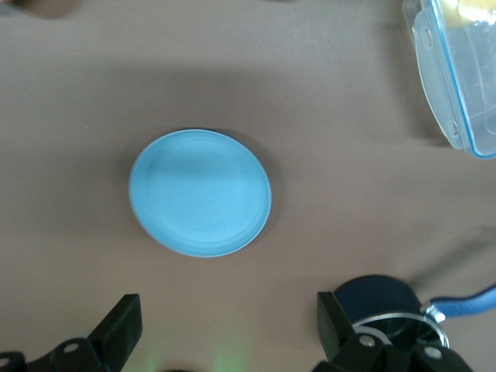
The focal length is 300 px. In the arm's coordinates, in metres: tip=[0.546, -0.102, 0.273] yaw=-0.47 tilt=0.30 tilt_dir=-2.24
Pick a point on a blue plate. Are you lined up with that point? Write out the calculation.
Blue plate: pixel (200, 197)
Spot straight below the gripper: (251, 152)
Gap right in the image ≈ -0.077 m
Gap up in the image ≈ -0.071 m
Image right, in the arm's axes = (cos(yaw), sin(yaw)) = (cos(-0.47), sin(-0.47)) = (0.892, -0.453)
Image up, in the arm's axes = (-sin(yaw), cos(yaw)) = (0.453, 0.892)
Move = gap right × image right + gap up × image up = -0.077 × (0.892, -0.453) + (-0.071) × (0.453, 0.892) = (-0.101, -0.028) m
New position = tip + move = (0.546, -0.102) + (-0.101, -0.028) = (0.445, -0.130) m
Length of the move = √((-0.101)² + (-0.028)²) = 0.105 m
Lined up (within 0.02 m)? 0.105 ≥ 0.02, so no
